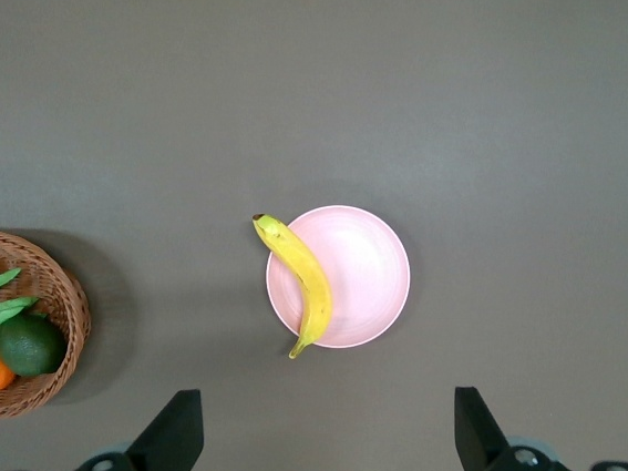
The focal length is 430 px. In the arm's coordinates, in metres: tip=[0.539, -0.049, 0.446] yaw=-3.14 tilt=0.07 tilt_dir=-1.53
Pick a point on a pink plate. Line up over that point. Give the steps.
Pink plate: pixel (360, 254)
Going straight down, the gripper lands at: (347, 268)
Error right in the picture ≈ 0.018 m
Error up in the picture ≈ 0.019 m
Picture right, in the arm's axes = (cos(yaw), sin(yaw)) = (cos(-3.14), sin(-3.14)) = (-1.000, -0.002)
Picture up, in the arm's axes = (-sin(yaw), cos(yaw)) = (0.002, -1.000)
Move = error right · picture right + error up · picture up = 0.018 · (-1.000, -0.002) + 0.019 · (0.002, -1.000) = (-0.018, -0.019) m
Goal = tip + move = (0.539, -0.049) + (-0.018, -0.019) = (0.521, -0.068) m
Length of the move = √((-0.018)² + (-0.019)²) = 0.026 m
Lined up before moving (within 0.02 m)? 0.026 ≥ 0.02, so no
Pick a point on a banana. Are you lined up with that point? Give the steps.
Banana: pixel (279, 238)
Going straight down, the gripper lands at: (347, 268)
Error right in the picture ≈ -0.085 m
Error up in the picture ≈ 0.045 m
Picture right, in the arm's axes = (cos(yaw), sin(yaw)) = (cos(-3.14), sin(-3.14)) = (-1.000, -0.002)
Picture up, in the arm's axes = (-sin(yaw), cos(yaw)) = (0.002, -1.000)
Move = error right · picture right + error up · picture up = -0.085 · (-1.000, -0.002) + 0.045 · (0.002, -1.000) = (0.085, -0.045) m
Goal = tip + move = (0.539, -0.049) + (0.085, -0.045) = (0.624, -0.094) m
Length of the move = √(0.085² + (-0.045)²) = 0.096 m
Lined up (within 0.02 m)? 0.096 ≥ 0.02, so no
